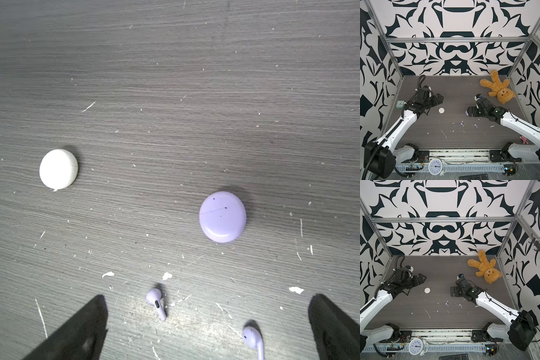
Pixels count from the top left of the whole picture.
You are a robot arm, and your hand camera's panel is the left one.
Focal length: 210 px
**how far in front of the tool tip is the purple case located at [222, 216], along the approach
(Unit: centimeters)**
11.1cm.

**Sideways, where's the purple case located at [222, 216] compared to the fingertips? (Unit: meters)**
Right 0.015m.

